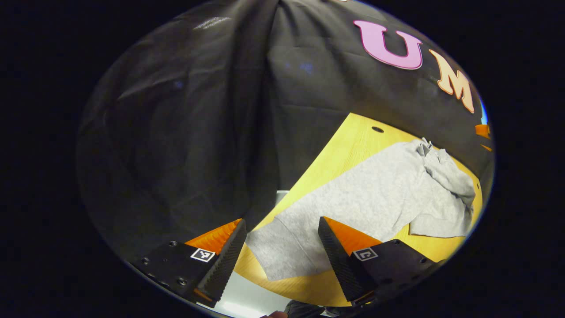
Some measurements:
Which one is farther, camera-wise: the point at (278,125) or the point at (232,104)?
the point at (278,125)
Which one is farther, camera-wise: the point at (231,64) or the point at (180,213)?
the point at (180,213)
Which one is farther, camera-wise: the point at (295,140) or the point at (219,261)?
the point at (295,140)
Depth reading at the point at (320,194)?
208 millimetres
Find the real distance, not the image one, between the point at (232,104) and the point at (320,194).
375 millimetres
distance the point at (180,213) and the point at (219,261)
442 millimetres
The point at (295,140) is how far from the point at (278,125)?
133 millimetres
